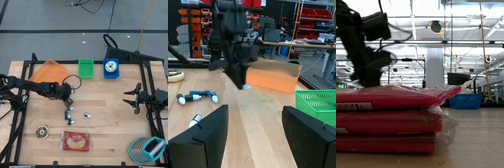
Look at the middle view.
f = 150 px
fingertip-to-white cap near (247, 87) distance: 15.1 inches.
